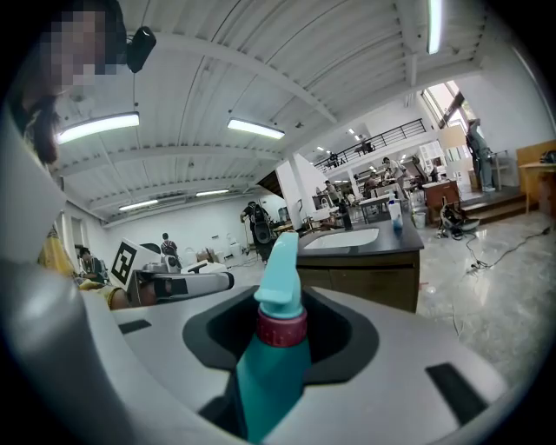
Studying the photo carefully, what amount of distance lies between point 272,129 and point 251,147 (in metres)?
1.102

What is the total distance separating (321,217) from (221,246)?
4147 millimetres

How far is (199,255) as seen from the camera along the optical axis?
409.2 cm

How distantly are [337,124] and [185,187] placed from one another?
4.461 m

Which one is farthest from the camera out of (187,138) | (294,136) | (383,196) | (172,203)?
(172,203)

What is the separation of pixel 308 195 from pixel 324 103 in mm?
2295

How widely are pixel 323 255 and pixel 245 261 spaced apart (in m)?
4.142

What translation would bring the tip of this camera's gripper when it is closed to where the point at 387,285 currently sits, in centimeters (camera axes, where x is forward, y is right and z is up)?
(31.2, 44.1, -20.6)

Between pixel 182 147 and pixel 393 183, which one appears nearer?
pixel 182 147

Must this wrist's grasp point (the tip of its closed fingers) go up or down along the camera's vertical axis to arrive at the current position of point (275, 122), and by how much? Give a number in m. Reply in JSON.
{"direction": "up", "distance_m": 2.124}

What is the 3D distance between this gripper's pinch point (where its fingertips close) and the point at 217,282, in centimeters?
9.2

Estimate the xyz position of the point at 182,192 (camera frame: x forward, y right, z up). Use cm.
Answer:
(394.0, -345.0, 104.7)

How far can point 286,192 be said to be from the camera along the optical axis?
439.1cm

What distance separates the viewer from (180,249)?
159.05 inches

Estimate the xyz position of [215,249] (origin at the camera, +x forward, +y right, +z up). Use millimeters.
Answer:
(4887, -2639, -1078)

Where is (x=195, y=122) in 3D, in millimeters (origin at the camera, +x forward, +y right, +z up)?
(1613, -1389, 1639)

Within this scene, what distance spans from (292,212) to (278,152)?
6.524 feet

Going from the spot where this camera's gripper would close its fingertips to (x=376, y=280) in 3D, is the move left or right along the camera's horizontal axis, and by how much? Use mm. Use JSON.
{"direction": "right", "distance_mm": 404}

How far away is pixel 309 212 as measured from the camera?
12.004 feet

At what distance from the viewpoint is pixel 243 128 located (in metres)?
1.846

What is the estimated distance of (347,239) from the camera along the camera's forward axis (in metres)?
0.826

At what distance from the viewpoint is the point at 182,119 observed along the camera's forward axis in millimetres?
1426

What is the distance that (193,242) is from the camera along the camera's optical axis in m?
4.381

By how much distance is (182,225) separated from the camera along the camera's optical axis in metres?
4.163

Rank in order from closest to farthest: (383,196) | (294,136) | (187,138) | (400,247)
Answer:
(400,247)
(187,138)
(383,196)
(294,136)

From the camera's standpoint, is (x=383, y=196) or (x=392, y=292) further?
(x=383, y=196)

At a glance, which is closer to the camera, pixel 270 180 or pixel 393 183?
pixel 393 183
